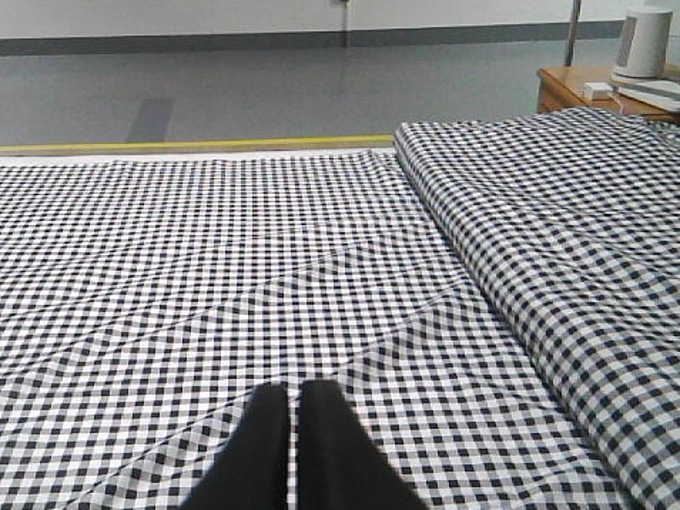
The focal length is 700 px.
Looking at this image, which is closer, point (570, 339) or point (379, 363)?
point (570, 339)

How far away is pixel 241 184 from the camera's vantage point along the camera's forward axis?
1366 millimetres

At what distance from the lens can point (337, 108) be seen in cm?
364.0

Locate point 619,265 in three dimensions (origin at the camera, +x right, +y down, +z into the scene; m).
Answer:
(0.347, 0.013, 0.911)

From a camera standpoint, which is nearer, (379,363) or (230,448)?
(230,448)

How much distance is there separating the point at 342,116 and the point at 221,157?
212.3 cm

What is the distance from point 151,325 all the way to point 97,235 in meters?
0.307

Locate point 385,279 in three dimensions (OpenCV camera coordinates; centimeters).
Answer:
(6.6, 3.7, 103.4)

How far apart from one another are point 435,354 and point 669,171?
1.851ft

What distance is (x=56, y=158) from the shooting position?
147.9 cm

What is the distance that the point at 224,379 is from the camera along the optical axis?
0.833 meters

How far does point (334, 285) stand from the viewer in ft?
3.356

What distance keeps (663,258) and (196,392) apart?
1.994 ft

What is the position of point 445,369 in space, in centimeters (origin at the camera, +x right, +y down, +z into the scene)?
(12.5, 13.7, 85.5)

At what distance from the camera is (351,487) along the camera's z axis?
84 mm

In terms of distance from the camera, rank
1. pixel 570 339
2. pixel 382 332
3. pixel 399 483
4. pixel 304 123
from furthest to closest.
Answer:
pixel 304 123 > pixel 382 332 > pixel 570 339 > pixel 399 483

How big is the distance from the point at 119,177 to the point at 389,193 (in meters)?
0.542

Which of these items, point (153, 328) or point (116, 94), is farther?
point (116, 94)

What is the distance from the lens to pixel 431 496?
0.683 meters

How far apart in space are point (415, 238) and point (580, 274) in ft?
1.015

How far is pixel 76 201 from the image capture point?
1292 millimetres

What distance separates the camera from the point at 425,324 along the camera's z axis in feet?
3.045

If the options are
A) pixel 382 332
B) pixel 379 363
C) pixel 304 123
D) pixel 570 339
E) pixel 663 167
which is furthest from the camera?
pixel 304 123
